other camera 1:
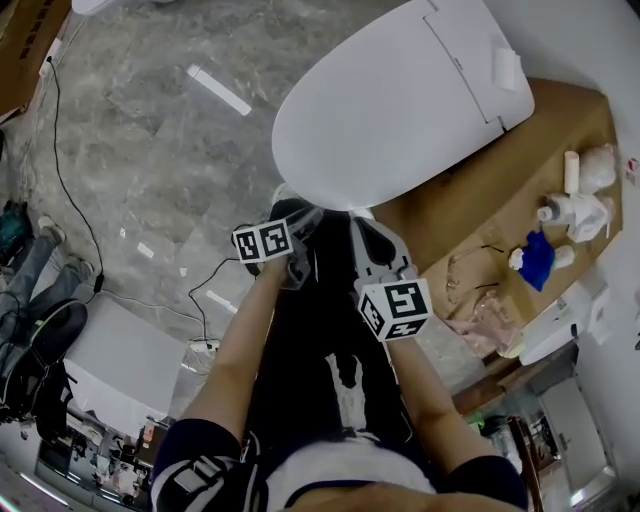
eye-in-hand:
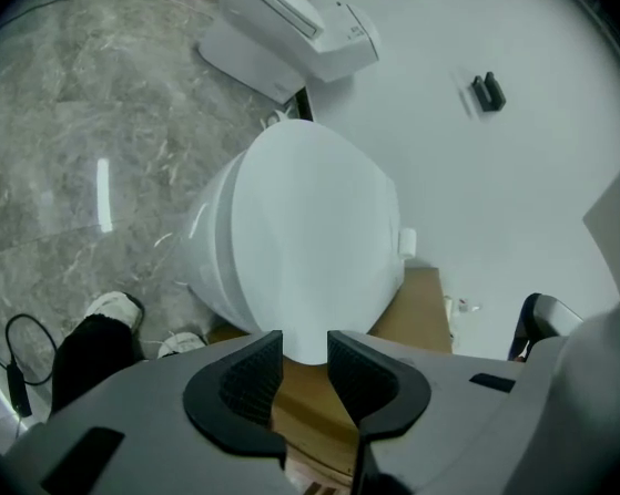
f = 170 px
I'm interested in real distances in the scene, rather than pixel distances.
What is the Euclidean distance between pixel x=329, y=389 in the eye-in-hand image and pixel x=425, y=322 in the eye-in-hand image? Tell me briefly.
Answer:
approx 0.293m
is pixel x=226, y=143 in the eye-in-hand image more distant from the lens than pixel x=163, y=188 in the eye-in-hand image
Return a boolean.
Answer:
True
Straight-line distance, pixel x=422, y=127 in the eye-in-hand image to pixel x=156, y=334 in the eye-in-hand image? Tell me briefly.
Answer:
Somewhere around 1.336m.
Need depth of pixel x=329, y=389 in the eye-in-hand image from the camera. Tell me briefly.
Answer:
About 0.252m.
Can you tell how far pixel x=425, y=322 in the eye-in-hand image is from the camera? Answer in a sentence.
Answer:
That's 0.367m.
